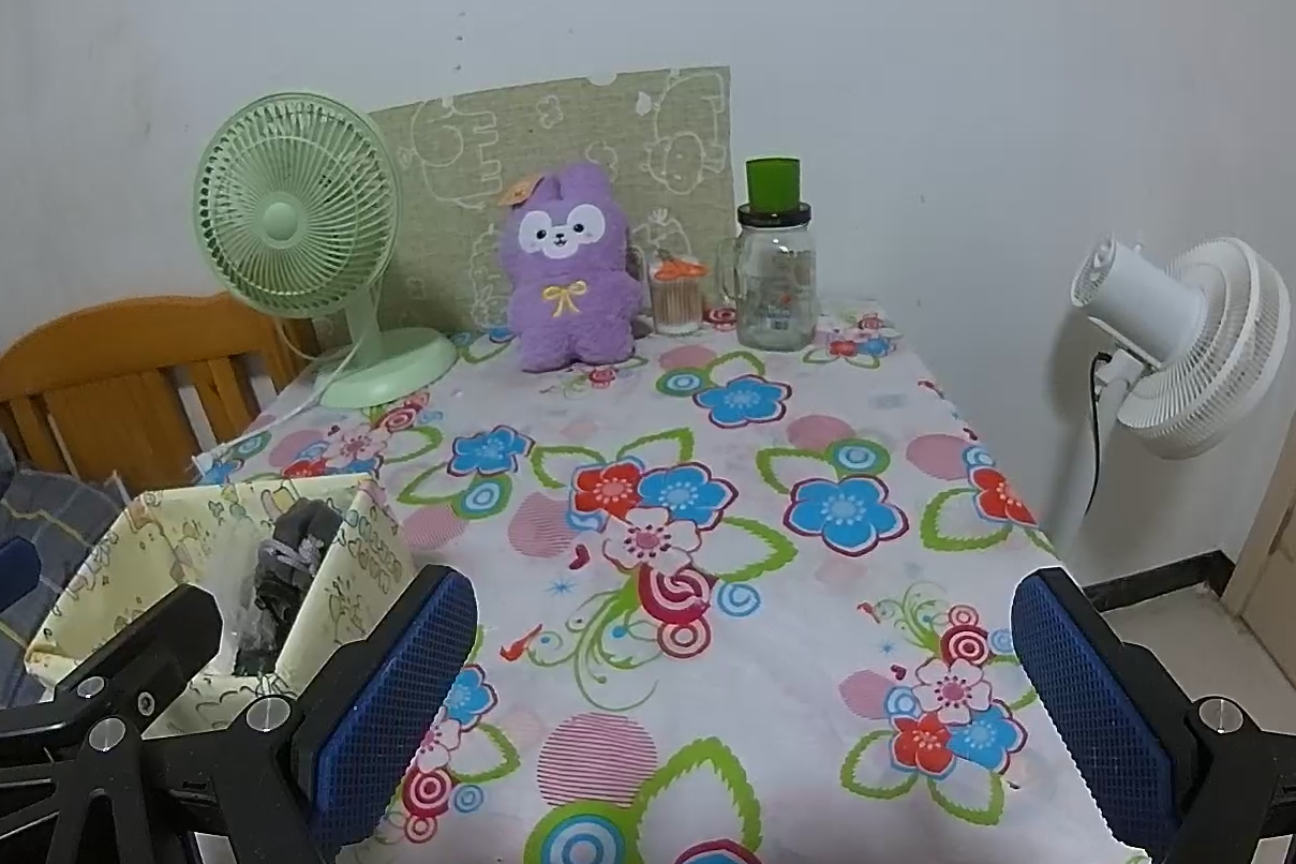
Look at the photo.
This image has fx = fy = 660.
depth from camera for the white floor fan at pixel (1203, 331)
628 mm, roughly.
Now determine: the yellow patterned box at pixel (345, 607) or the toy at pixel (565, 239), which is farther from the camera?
the toy
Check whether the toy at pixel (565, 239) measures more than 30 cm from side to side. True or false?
false
